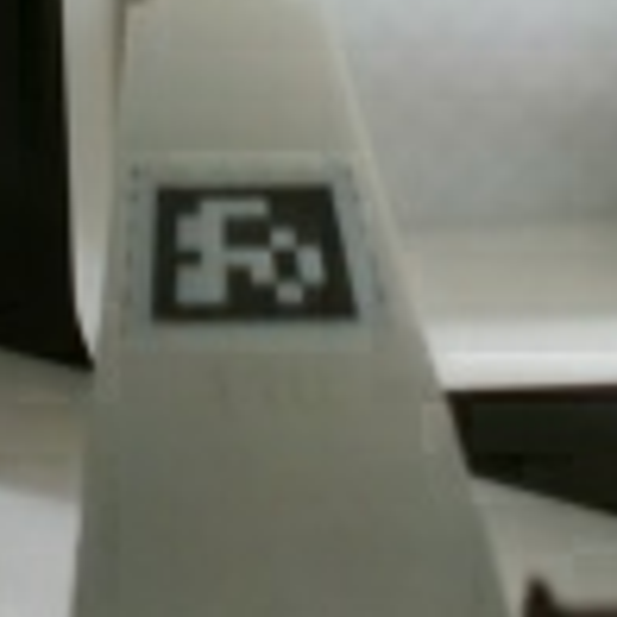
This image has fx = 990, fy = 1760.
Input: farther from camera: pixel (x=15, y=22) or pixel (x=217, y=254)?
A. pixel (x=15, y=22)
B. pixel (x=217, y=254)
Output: A
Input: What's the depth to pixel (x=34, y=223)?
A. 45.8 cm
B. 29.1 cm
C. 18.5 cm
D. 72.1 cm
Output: C
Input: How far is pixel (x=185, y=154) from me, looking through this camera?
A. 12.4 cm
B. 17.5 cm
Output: A
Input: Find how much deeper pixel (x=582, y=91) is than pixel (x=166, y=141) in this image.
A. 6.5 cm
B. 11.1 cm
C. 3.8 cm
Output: A
